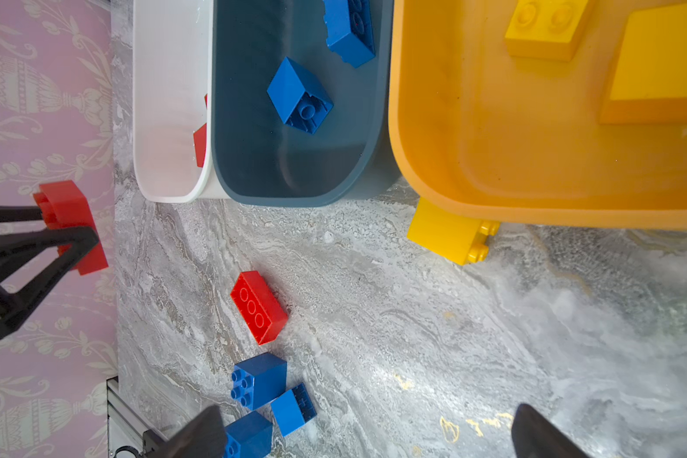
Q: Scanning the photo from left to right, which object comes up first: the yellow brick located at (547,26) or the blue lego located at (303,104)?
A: the blue lego
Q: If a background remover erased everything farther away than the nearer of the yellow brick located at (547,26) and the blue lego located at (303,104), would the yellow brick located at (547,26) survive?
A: yes
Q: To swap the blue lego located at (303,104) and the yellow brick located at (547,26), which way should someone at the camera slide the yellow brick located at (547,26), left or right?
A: left
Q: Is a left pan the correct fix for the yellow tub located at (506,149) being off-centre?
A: no
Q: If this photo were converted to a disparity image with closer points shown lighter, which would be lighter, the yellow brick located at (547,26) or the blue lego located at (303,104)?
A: the yellow brick
